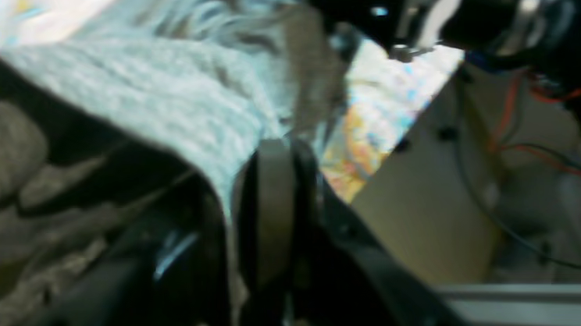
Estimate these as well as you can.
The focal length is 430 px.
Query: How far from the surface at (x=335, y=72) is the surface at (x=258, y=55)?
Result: 9 cm
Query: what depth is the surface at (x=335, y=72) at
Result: 40 cm
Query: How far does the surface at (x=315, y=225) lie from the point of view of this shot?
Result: 9 cm
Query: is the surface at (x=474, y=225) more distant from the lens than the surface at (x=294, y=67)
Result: yes
